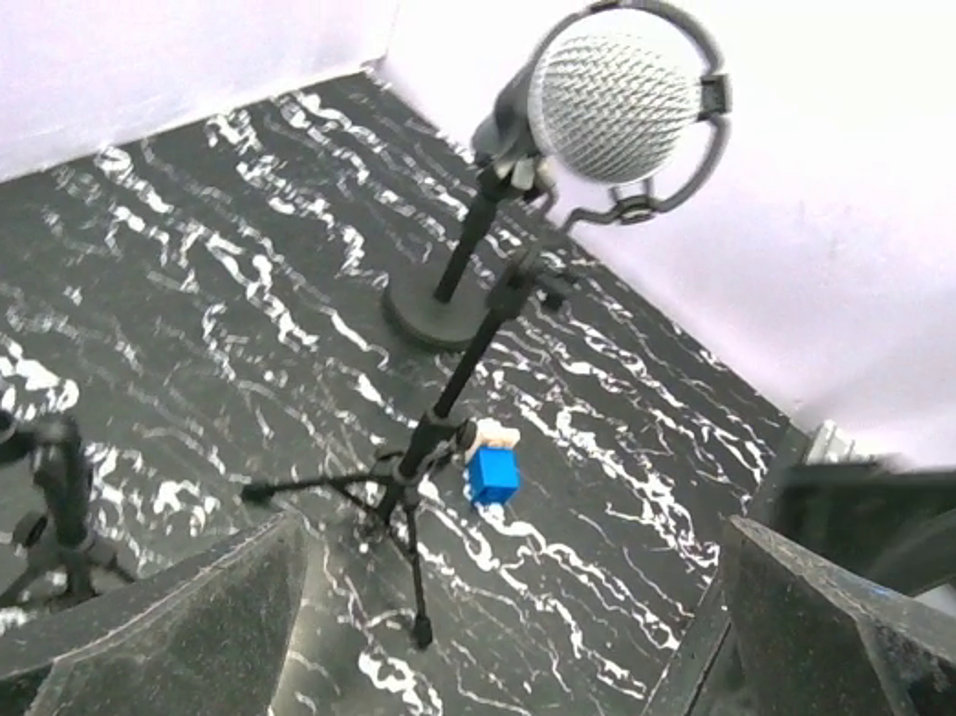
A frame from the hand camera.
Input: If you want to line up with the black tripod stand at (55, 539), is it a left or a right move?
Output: Left, judging by the image.
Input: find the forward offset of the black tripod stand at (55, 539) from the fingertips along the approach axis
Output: 12.5 cm.
